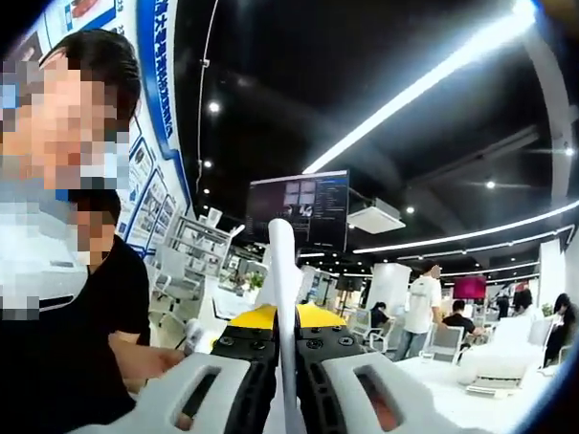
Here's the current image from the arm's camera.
How far is the spot at pixel x=214, y=142 from where the picture was taken (m)?
Answer:
Around 3.06 meters
Report the depth difference of the spot at pixel x=171, y=213 with respect to the spot at pixel x=167, y=114. Use m.
Answer:
Around 1.92 meters
what is distance of the hanging screen at x=297, y=207 to the camera
Use m.
Answer:
Around 0.94 meters
How far from the camera would you say the spot at pixel x=182, y=242 is (m)?
Answer:
Around 4.14 meters
Which of the two, the spot at pixel x=185, y=185 or the spot at pixel x=425, y=143, is further from the camera?
Answer:
The spot at pixel x=185, y=185
I'd like the distance from the camera to the spot at pixel x=384, y=340. Use m.
Answer:
Around 2.19 meters
Checking: how far is the hanging screen at x=297, y=207 from the spot at pixel x=167, y=114 (m)?
Answer:
Around 1.96 meters
